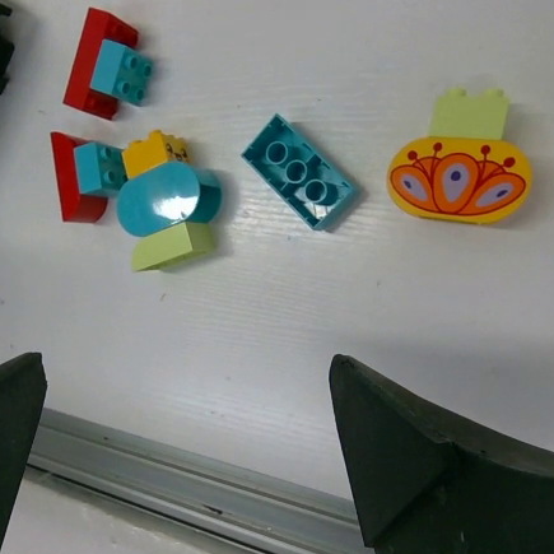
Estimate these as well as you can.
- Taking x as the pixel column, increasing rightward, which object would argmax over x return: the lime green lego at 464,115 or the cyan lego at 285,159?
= the lime green lego
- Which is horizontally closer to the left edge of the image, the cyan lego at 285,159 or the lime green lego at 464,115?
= the cyan lego
